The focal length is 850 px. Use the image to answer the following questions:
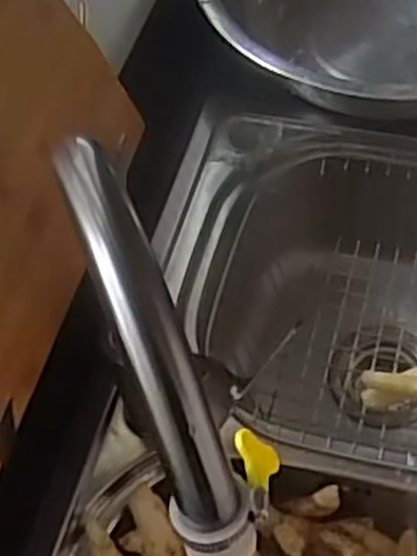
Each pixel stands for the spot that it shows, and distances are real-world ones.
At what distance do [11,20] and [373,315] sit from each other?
504 millimetres

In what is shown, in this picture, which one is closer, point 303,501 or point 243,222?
point 303,501

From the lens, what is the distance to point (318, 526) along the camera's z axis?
2.215ft

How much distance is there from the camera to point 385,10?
2.879 feet

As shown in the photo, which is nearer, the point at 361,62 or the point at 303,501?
the point at 303,501

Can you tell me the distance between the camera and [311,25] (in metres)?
0.854

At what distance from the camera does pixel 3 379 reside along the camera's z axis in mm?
538

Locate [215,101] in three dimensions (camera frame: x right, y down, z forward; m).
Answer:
(0.007, -0.180, 0.856)

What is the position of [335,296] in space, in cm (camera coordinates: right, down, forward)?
(12.4, 1.9, 82.4)

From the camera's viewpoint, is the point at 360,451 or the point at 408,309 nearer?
the point at 360,451

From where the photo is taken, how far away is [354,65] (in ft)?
2.828

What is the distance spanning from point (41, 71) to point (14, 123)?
0.045 metres

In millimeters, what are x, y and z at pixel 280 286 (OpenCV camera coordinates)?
(75, 9, 877)

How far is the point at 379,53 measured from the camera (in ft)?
2.811

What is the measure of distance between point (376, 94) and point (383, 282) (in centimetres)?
25.6

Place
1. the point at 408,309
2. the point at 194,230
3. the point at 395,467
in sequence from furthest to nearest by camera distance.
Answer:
the point at 408,309 → the point at 194,230 → the point at 395,467

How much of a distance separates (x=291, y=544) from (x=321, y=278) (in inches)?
12.04

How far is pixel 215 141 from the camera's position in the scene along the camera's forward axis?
81.4cm

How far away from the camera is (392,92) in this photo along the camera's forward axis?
2.255ft

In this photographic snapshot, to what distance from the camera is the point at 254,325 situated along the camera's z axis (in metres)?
0.883

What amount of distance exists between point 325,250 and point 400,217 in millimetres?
88

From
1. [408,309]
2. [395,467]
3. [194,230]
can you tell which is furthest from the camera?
[408,309]

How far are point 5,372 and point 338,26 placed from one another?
525 mm
